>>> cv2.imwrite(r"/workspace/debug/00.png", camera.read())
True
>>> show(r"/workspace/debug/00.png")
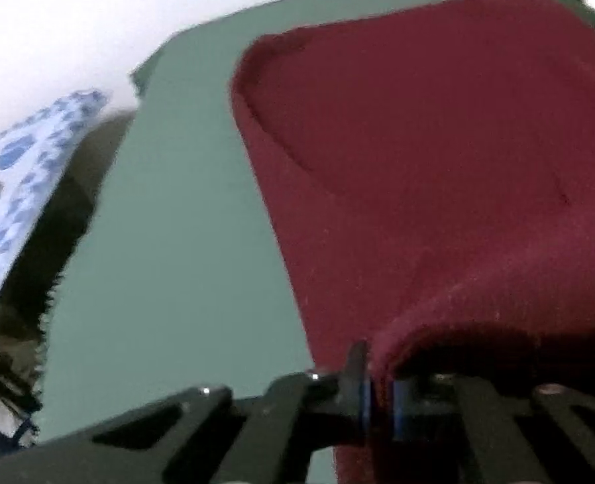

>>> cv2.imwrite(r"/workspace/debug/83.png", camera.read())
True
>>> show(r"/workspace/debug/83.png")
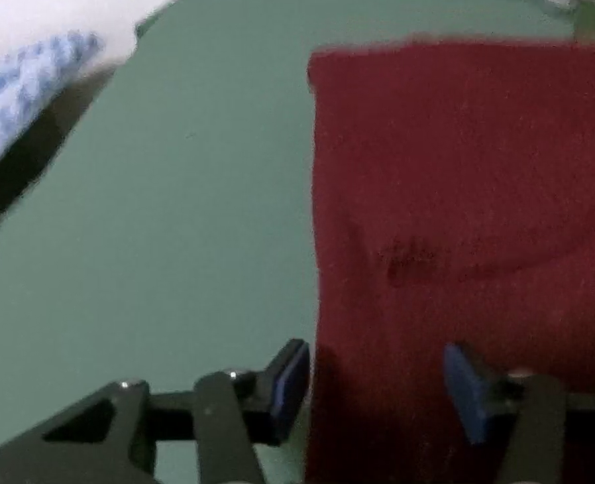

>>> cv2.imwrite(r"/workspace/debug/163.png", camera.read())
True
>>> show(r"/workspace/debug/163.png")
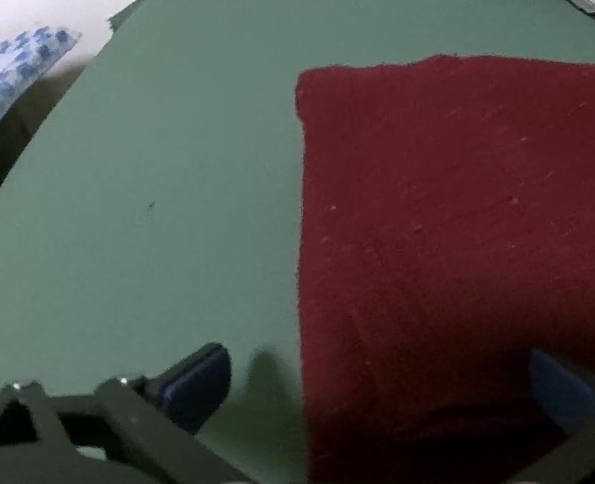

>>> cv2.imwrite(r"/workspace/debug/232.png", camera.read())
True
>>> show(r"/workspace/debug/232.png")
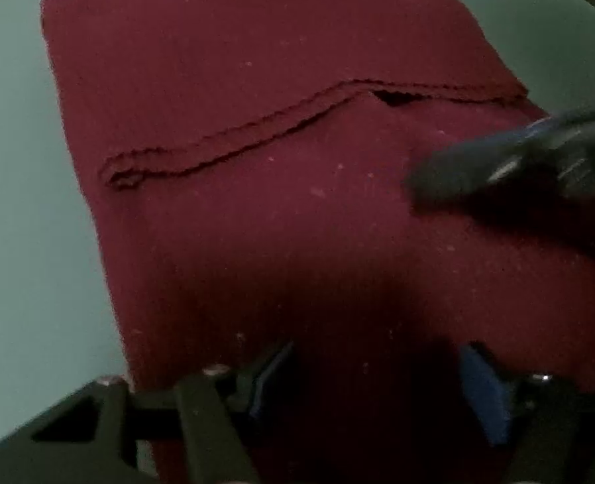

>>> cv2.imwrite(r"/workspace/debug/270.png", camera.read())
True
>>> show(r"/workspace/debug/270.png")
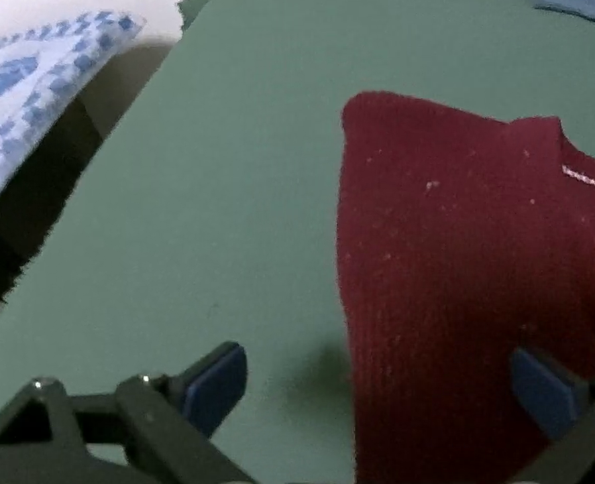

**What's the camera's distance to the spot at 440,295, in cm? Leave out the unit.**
16.4

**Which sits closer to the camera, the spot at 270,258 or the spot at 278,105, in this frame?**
spot at 270,258

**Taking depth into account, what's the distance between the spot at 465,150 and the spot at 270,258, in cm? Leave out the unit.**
11.8

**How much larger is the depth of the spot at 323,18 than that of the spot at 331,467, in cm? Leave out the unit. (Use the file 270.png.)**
22.5

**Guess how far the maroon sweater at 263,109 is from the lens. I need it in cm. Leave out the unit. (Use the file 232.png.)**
22.8

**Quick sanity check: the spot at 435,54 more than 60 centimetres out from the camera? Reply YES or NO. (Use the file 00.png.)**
NO.

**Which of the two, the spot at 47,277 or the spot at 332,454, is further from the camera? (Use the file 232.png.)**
spot at 47,277

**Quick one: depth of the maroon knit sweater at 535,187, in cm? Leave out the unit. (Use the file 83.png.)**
19.4

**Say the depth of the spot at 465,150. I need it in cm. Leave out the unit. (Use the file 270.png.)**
19.4

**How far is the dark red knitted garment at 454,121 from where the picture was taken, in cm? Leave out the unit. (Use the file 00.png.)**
35.0

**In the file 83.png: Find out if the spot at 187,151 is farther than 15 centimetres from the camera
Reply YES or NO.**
YES.

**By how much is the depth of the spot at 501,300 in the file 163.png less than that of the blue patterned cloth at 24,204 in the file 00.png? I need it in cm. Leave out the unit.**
37.0

